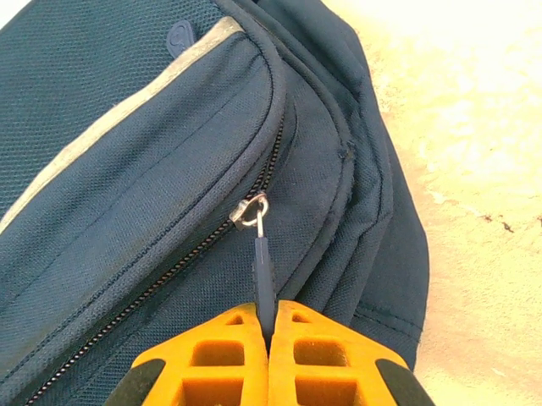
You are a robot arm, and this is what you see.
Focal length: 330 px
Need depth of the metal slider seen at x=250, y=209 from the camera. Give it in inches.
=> 3.8 inches
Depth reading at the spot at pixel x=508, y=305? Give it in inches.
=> 6.0 inches
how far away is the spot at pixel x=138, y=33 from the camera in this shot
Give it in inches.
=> 5.4 inches
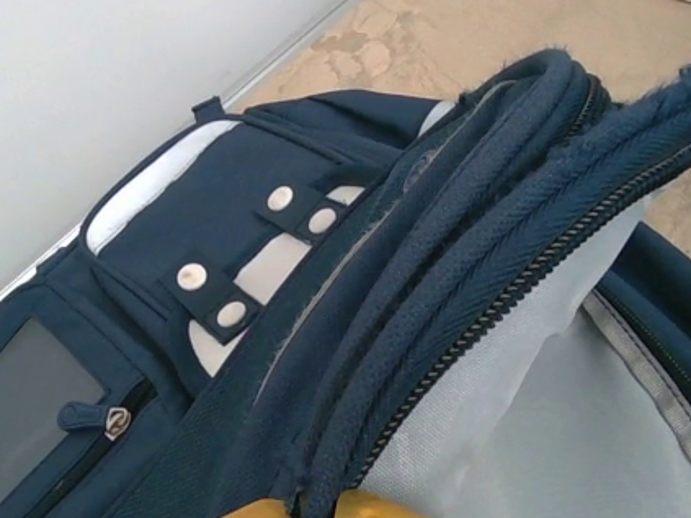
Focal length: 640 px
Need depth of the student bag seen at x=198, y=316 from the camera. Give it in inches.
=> 11.3 inches
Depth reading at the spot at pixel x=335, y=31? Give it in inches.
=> 21.0 inches
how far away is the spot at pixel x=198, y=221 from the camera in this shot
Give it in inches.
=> 12.8 inches
